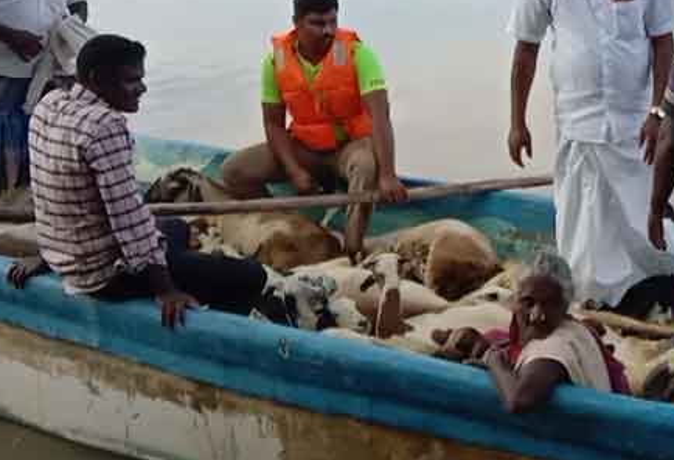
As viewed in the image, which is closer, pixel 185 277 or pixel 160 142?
pixel 185 277

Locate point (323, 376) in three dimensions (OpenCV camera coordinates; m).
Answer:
(-0.04, 0.41, 4.23)

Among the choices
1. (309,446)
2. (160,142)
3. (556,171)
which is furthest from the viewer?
(160,142)

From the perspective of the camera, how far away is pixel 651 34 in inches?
198

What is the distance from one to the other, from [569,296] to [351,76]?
1.99m

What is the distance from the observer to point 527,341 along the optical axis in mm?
3910

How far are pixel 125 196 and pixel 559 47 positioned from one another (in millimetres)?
1684

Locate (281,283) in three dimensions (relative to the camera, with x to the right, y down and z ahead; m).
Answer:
(-0.18, 0.17, 4.89)

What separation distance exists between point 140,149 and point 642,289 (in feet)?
8.08

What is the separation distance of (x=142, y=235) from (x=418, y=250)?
55.0 inches

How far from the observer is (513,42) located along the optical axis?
1200 cm

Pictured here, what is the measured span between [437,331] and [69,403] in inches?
49.5

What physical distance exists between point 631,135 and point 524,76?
44cm

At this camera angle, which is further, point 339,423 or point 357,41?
point 357,41

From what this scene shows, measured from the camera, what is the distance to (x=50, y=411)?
16.6 ft

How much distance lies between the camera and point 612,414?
3.70 meters

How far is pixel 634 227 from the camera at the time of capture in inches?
201

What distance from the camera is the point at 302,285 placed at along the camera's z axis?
4.84m

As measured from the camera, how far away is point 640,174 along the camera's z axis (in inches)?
201

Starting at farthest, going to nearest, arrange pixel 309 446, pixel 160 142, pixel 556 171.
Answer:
1. pixel 160 142
2. pixel 556 171
3. pixel 309 446

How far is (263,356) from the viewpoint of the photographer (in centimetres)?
432

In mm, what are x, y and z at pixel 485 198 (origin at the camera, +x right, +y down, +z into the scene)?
(581, -125, 5816)
